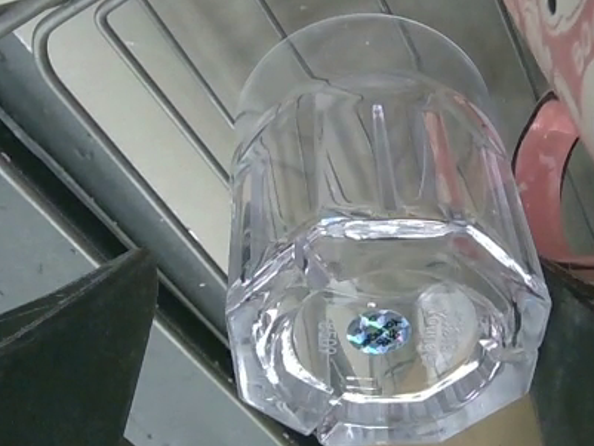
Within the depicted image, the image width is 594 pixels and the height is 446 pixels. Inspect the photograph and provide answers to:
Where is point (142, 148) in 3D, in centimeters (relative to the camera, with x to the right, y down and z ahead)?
(-5.9, -2.9, 22.6)

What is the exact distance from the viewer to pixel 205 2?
0.189 metres

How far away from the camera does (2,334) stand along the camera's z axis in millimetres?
95

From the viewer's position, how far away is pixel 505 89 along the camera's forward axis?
0.197m

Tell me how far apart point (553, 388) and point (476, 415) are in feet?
0.055

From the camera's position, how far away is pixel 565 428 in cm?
11.0

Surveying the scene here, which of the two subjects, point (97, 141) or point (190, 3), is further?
point (97, 141)

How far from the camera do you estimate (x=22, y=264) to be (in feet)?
0.868

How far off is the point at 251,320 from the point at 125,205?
15.2cm

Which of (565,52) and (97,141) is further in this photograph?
(97,141)

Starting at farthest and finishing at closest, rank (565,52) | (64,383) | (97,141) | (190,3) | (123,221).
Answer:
(123,221)
(97,141)
(190,3)
(64,383)
(565,52)

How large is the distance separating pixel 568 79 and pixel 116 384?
10.6cm

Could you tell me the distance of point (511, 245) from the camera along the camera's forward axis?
0.107 meters

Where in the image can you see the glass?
(376,268)

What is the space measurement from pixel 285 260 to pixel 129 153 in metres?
0.141

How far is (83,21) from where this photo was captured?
197 mm

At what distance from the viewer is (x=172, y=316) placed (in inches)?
11.25

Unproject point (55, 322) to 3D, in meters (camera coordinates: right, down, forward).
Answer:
(-0.040, 0.016, 0.102)
